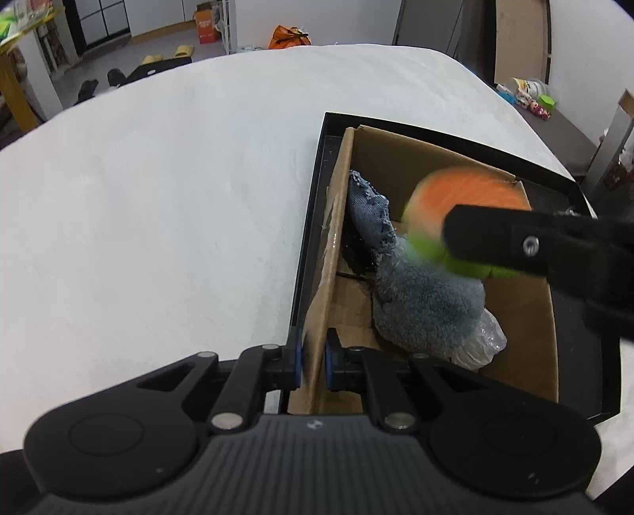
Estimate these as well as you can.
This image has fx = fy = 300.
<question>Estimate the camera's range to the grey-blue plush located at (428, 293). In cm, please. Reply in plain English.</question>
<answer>About 15.4 cm.</answer>
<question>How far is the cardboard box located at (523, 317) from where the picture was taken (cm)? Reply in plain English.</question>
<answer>15.1 cm, roughly.</answer>
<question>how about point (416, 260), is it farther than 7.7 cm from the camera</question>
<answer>Yes</answer>
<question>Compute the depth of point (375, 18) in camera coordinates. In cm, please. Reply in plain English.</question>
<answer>That's 111.3 cm.</answer>
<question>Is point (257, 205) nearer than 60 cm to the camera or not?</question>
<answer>Yes</answer>
